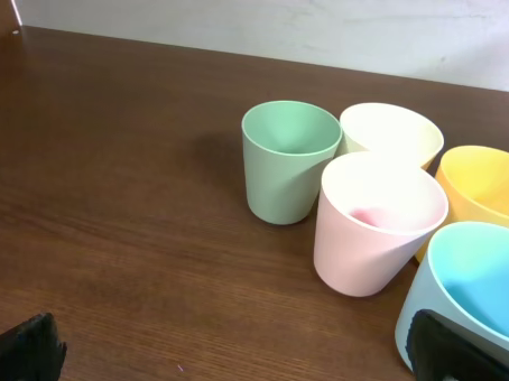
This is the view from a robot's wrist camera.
the soft pink plastic cup near (383, 206) side relative to gripper (left/right): right
jaw tip to the green cup near (290, 129) distance: 0.241 m
lateral correction for the round blue plastic cup near (496, 281): right
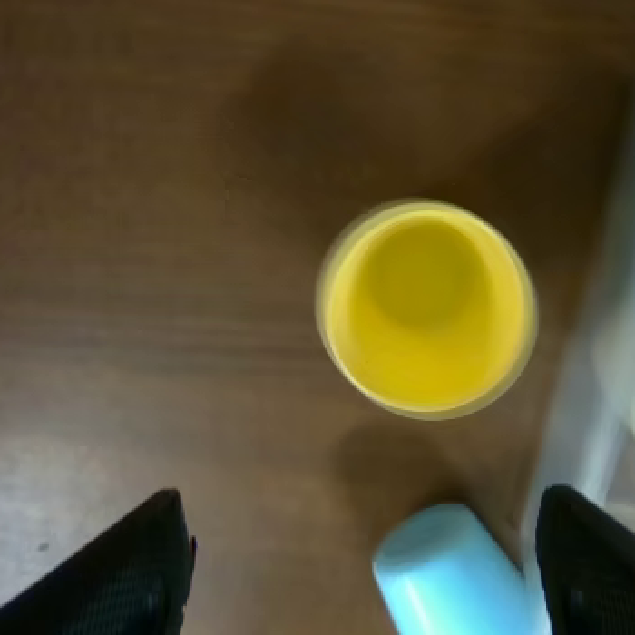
the blue cup side relative to gripper (left/right): right
